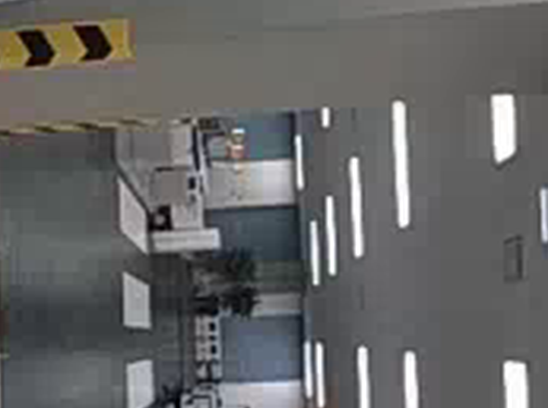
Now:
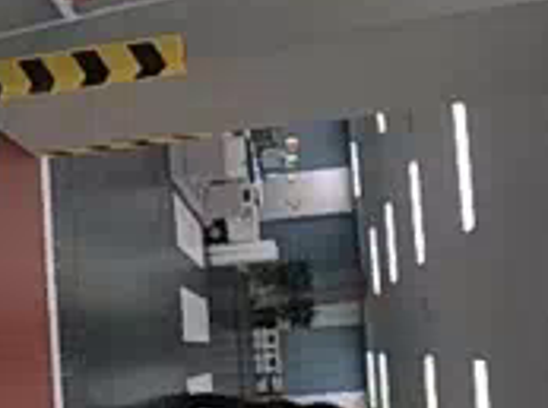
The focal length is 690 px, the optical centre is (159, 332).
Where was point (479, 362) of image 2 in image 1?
[410, 354]
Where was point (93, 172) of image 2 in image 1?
[37, 154]
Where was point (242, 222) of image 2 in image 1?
[186, 210]
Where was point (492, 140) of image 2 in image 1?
[429, 140]
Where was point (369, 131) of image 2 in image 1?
[313, 125]
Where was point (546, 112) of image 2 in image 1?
[479, 115]
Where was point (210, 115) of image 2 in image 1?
[156, 102]
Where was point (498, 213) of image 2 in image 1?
[432, 211]
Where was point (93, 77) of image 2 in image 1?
[38, 57]
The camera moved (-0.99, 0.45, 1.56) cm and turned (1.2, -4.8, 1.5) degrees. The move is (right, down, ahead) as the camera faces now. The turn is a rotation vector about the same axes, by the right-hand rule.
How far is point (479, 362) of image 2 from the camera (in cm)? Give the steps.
Same point in image 1: (410, 354)
Lens distortion: small
Without the rotation = (410, 354) rotated by (-1.2, 4.8, -1.5) degrees = (479, 362)
Disparity in x = 479 - 479 = 0 px, too small to triangulate
Depth ~ 611.1 cm
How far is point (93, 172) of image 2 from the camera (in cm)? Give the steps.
Same point in image 1: (37, 154)
Lens distortion: small
Without the rotation = (37, 154) rotated by (-1.2, 4.8, -1.5) degrees = (92, 174)
Disparity in y = 174 - 172 = 2 px, too small to triangulate
Depth ~ 424.7 cm
